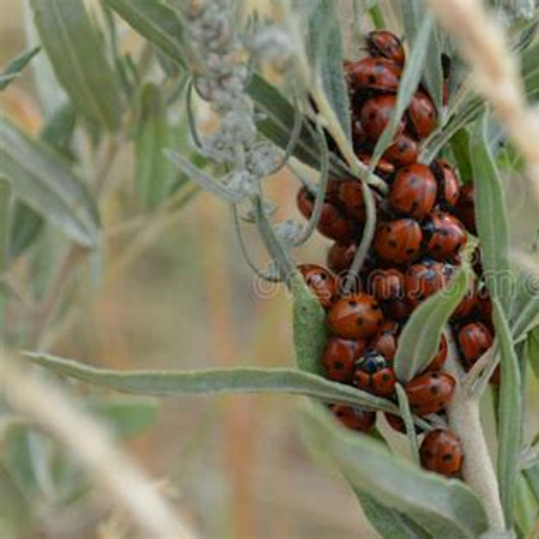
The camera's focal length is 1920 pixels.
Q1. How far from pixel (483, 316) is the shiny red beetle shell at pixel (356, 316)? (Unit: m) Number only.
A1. 0.019

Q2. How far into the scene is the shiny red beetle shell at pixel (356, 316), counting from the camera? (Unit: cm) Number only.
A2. 22.7

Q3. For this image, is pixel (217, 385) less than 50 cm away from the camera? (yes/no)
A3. Yes.

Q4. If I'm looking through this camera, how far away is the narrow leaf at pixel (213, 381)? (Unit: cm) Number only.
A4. 21.8

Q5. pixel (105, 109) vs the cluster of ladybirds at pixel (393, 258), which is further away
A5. pixel (105, 109)

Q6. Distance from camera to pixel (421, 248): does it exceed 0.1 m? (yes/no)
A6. Yes.

